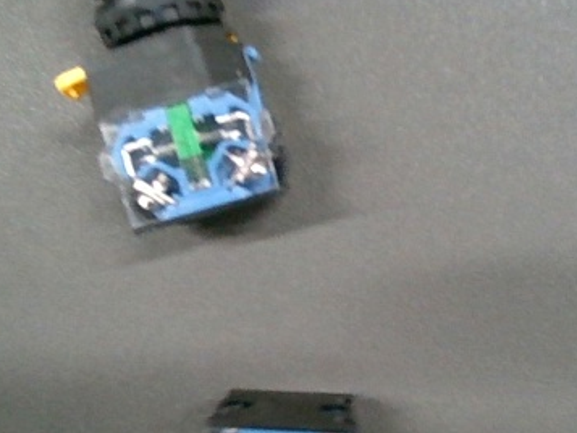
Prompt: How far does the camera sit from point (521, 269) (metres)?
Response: 0.154 metres

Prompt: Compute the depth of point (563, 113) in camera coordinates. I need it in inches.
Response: 6.0 inches

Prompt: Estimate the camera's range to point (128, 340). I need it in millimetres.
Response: 163 millimetres

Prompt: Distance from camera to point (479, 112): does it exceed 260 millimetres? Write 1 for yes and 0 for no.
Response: 0

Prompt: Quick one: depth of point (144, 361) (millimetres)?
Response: 162 millimetres

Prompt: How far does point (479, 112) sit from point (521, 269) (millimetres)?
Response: 40 millimetres

